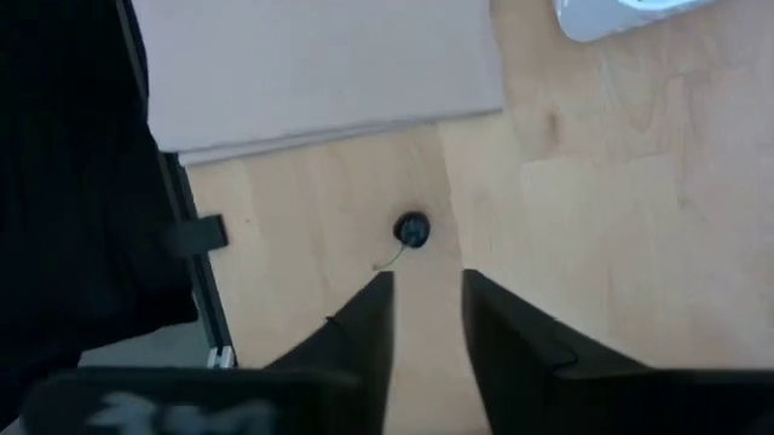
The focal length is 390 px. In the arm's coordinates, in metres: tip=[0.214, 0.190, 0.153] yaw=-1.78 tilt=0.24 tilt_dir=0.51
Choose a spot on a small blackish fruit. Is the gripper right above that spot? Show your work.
Small blackish fruit: at (414, 230)
Spot straight below the gripper: (443, 206)
Offset right in the image ≈ -0.018 m
Offset up in the image ≈ -0.014 m
Image right, in the arm's axes = (cos(yaw), sin(yaw)) = (cos(-1.78), sin(-1.78)) = (-0.208, -0.978)
Image up, in the arm's axes = (-sin(yaw), cos(yaw)) = (0.978, -0.208)
Move = offset right × image right + offset up × image up = -0.018 × (-0.208, -0.978) + (-0.014) × (0.978, -0.208) = (-0.010, 0.021) m
Target = tip + move = (0.214, 0.190) + (-0.010, 0.021) = (0.204, 0.211) m
Length of the move = √((-0.010)² + 0.021²) = 0.023 m
Lined up (within 0.02 m)? 0.023 ≥ 0.02, so no
